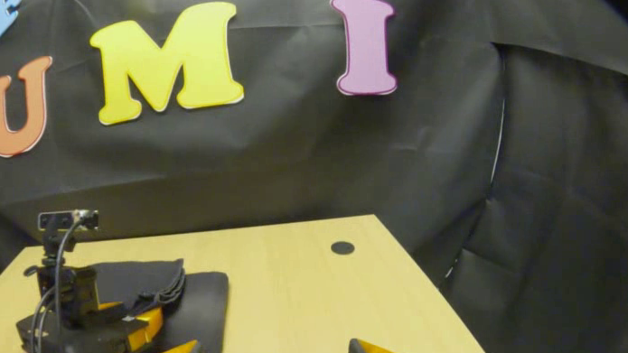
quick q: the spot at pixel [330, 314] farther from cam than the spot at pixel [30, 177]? no
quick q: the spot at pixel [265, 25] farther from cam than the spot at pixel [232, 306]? yes
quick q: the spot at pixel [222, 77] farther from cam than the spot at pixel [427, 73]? no
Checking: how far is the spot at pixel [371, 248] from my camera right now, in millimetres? 658 millimeters
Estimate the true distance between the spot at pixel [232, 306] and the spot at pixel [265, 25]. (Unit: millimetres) 696 millimeters
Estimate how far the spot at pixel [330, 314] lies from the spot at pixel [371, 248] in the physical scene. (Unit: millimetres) 246 millimeters
